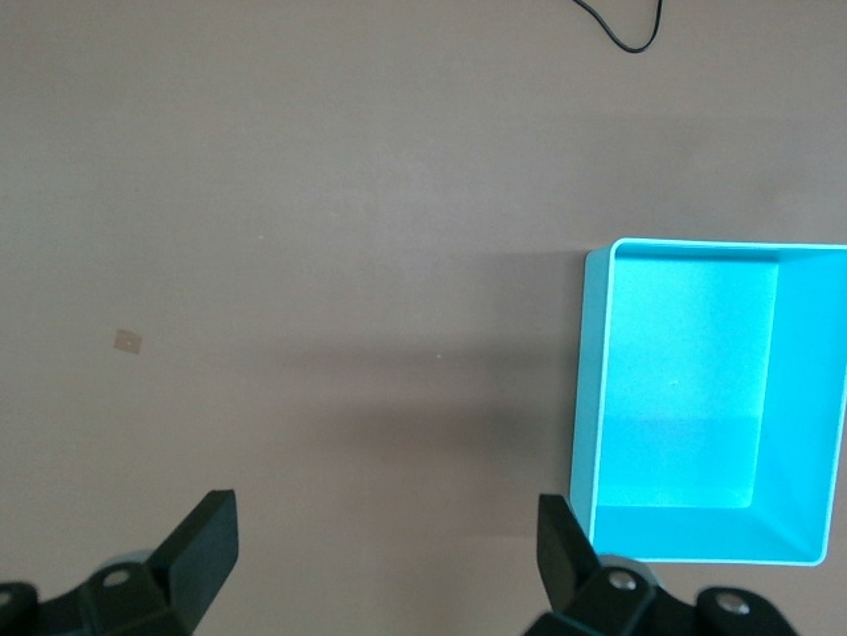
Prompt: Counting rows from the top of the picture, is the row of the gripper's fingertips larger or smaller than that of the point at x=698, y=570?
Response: smaller

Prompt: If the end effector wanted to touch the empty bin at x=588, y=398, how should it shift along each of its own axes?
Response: right 7.2 inches, then down 2.5 inches, then forward 14.3 inches

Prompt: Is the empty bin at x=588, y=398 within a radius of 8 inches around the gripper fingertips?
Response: no

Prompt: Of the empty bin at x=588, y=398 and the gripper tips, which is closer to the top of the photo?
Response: the empty bin at x=588, y=398

